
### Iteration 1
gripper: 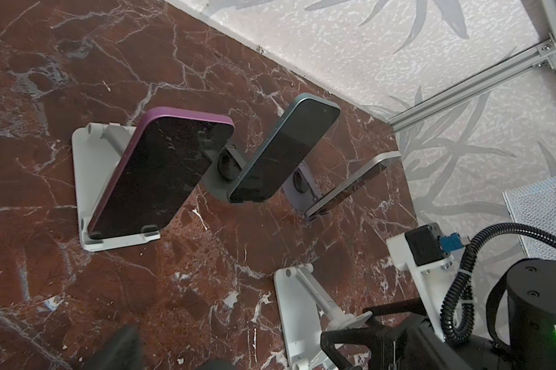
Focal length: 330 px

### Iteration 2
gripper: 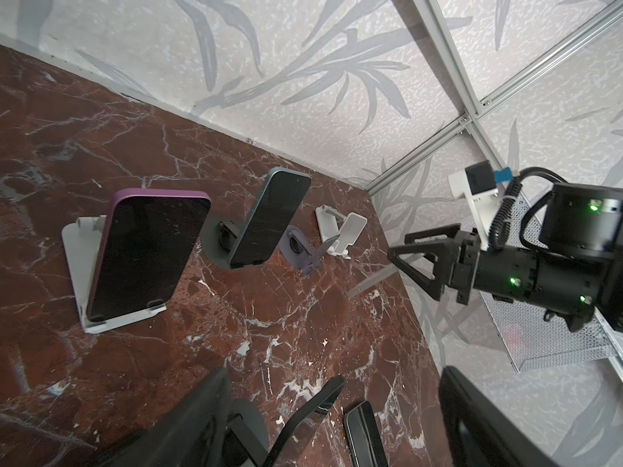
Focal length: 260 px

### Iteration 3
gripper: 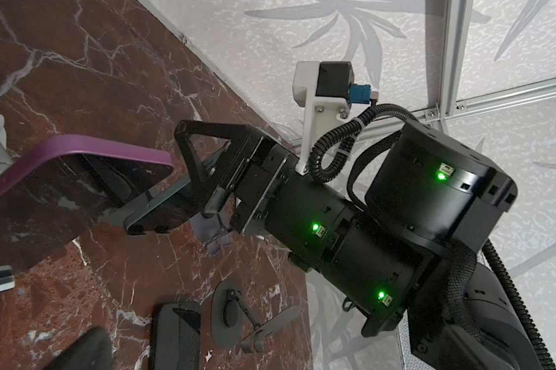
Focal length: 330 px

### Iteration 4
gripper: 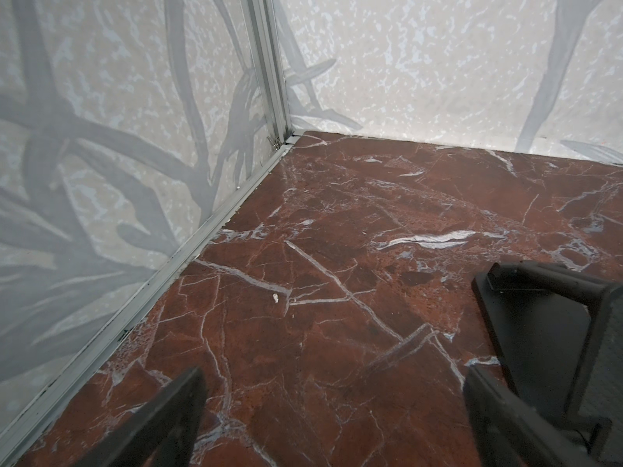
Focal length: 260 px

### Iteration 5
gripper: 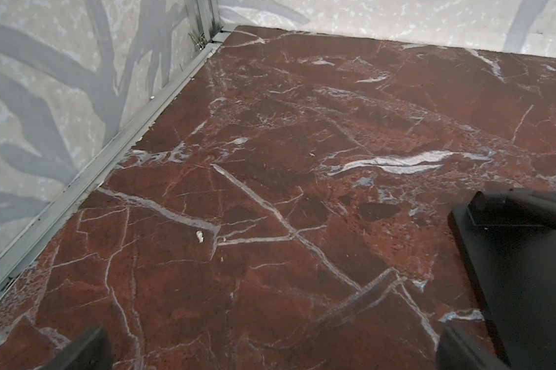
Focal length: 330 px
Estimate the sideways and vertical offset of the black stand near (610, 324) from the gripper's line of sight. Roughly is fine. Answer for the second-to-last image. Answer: Right 11cm, up 1cm.
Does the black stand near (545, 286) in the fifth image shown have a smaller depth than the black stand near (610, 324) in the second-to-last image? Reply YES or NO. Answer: NO.
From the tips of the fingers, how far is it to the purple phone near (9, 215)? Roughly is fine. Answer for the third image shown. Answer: 13cm.
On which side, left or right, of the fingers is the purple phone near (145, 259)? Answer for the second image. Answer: Left.
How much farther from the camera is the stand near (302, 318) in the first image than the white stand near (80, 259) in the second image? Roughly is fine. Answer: 16cm.
